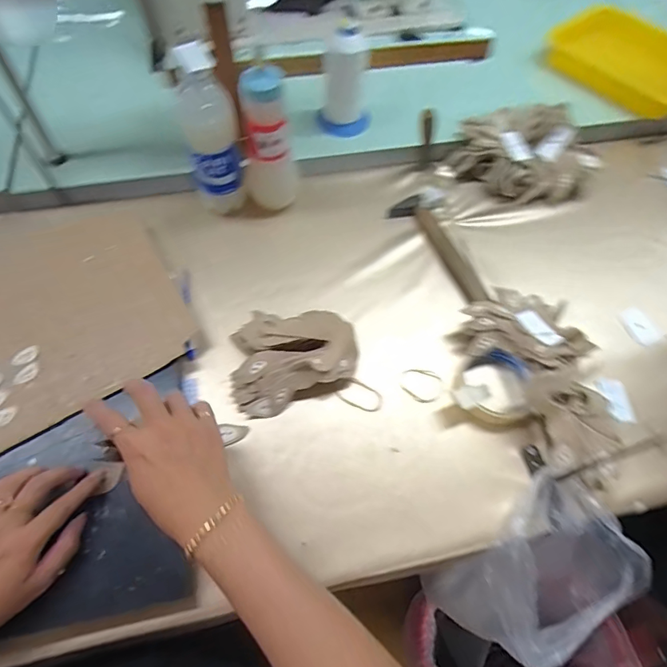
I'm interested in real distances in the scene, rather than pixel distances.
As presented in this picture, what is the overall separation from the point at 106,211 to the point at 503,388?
571 mm

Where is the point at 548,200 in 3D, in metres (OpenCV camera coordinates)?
(0.316, -0.195, 0.640)

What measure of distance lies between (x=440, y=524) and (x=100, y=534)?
0.32 m

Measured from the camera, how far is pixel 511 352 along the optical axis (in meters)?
0.50

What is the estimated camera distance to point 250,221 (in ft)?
2.00

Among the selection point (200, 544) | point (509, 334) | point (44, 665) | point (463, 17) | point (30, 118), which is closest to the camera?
point (200, 544)

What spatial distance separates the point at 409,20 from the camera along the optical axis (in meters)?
0.75

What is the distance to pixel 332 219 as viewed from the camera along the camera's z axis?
62.5 cm

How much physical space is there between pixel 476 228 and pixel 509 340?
0.20 metres

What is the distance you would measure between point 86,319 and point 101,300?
29 millimetres

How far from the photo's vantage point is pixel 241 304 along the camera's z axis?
549mm

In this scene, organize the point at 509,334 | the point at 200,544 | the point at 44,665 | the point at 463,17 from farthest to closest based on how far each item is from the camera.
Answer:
the point at 463,17, the point at 509,334, the point at 44,665, the point at 200,544

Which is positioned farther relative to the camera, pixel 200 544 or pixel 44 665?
pixel 44 665

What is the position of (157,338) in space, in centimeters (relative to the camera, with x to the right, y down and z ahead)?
(-19.4, 0.5, 48.0)

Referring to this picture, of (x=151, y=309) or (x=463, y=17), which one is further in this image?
(x=463, y=17)

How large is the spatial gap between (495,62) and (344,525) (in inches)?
30.66

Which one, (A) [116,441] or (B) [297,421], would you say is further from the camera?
(B) [297,421]

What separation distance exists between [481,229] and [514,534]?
0.40 metres

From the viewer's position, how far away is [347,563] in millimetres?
416

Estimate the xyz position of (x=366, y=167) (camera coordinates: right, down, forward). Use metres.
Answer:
(0.050, -0.250, 0.659)

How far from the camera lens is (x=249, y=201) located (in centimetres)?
60.3

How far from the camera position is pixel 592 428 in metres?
0.43

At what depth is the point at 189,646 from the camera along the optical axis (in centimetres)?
40.7
